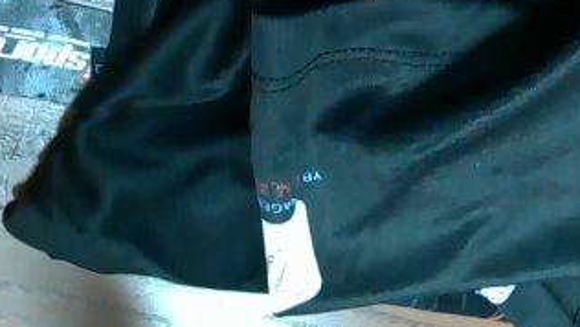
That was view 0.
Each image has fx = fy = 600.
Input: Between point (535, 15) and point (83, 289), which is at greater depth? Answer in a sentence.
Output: Checking point (535, 15) against point (83, 289), the farther from the camera turns out to be point (83, 289).
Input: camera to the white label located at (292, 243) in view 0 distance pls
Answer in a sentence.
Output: Along the camera's viewing axis, the white label located at (292, 243) in view 0 is 17.9cm out.
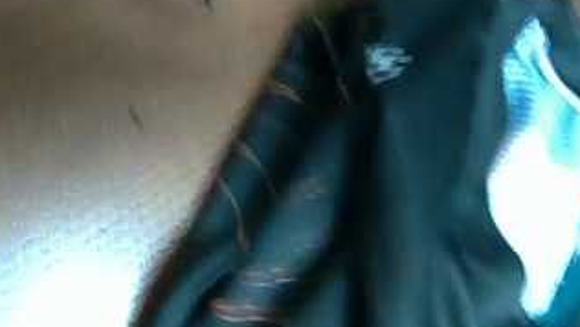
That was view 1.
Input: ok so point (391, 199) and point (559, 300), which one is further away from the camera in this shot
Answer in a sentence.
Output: Between point (391, 199) and point (559, 300), the object deeper in the scene is point (559, 300).
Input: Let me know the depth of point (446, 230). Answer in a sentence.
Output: In camera coordinates, point (446, 230) has a depth of 15.4cm.
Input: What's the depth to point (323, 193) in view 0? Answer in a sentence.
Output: Measured from the camera, point (323, 193) in view 0 is 17.2cm away.
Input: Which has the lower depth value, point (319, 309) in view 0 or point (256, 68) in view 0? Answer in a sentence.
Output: Between point (319, 309) in view 0 and point (256, 68) in view 0, the one closer to the camera is point (256, 68) in view 0.
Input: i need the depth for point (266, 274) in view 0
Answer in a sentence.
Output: From where the picture was taken, point (266, 274) in view 0 is about 18.2cm away.
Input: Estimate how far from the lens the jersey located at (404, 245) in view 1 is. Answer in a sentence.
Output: The z-distance from the camera to the jersey located at (404, 245) in view 1 is 14.8cm.
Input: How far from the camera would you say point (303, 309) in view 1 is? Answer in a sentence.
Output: Point (303, 309) in view 1 is at a depth of 15.5cm.
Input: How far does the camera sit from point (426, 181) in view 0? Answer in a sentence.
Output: The camera is separated from point (426, 181) in view 0 by 17.2cm.
